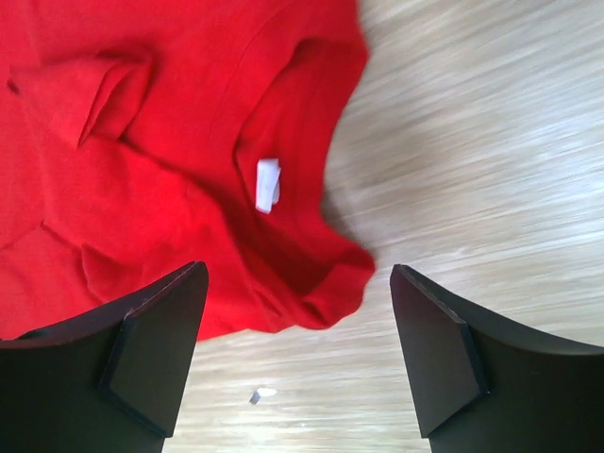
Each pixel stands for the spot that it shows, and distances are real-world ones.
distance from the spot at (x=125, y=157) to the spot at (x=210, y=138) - 6 centimetres
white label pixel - (x=268, y=183)
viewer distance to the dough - Not in frame
